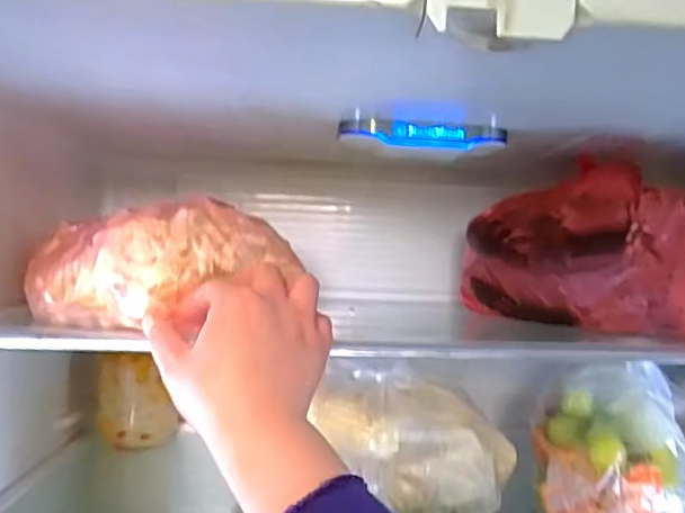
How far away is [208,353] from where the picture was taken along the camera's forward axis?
0.369 meters

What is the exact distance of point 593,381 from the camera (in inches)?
21.35

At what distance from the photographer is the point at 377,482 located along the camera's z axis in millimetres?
498

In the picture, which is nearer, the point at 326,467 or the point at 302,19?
the point at 326,467

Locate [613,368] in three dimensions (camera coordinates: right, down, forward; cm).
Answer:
(22.3, 9.2, 52.8)

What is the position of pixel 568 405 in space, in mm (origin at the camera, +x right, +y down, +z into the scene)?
(196, 129, 557)

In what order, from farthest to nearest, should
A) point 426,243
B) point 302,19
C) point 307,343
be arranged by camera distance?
point 426,243, point 302,19, point 307,343

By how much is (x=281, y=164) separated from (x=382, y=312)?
0.220 metres

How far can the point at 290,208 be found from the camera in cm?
80.0

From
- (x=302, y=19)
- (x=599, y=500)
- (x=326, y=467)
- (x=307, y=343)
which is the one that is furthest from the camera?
(x=302, y=19)

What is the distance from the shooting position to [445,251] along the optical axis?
2.534ft

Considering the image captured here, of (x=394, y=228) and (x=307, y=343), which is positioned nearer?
(x=307, y=343)

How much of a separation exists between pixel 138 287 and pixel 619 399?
37.7 cm

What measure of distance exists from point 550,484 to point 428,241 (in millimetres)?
338

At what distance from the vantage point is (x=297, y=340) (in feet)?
1.285

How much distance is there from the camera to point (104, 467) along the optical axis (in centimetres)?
72.0

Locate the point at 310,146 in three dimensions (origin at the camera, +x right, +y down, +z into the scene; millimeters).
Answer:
(-37, -128, 771)

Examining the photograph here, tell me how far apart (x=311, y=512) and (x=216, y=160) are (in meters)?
0.529

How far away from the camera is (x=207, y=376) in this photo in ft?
1.183

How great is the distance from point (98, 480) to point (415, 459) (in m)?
0.379

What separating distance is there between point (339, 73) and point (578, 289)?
0.362 m

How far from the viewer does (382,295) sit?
2.673 ft

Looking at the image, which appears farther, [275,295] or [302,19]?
[302,19]
